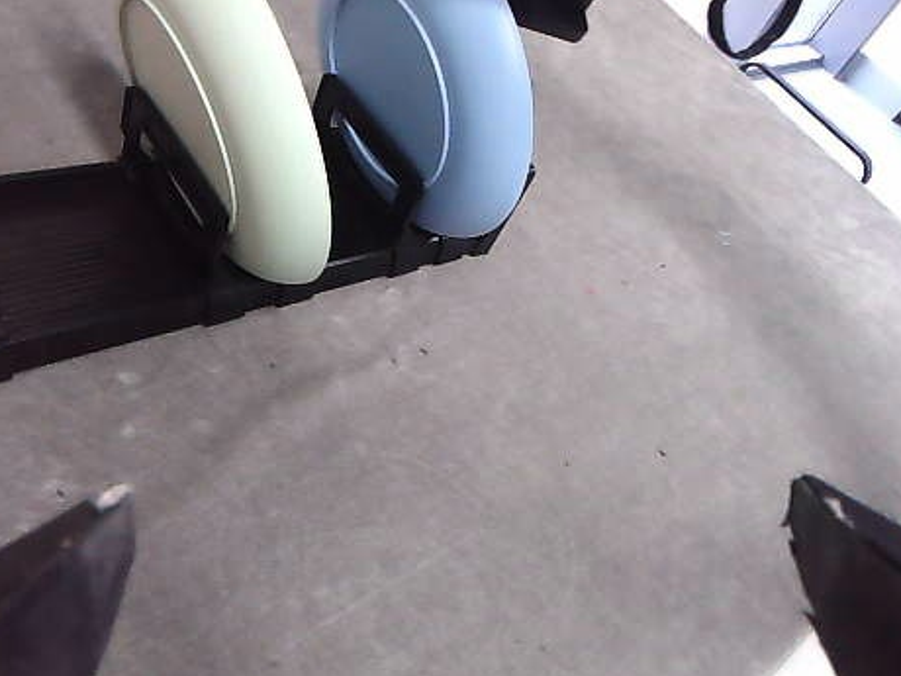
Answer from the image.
Operator: How far ahead of the fingertips, along the approach axis, is the black rack at <49, 265>?
Robot: 339 millimeters.
Operator: What distance lies between the blue plate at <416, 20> and the tips of the gripper?
Robot: 375 millimeters.
Operator: With respect to the gripper, is the black rack at <49, 265> located on the left or on the right?
Robot: Left.
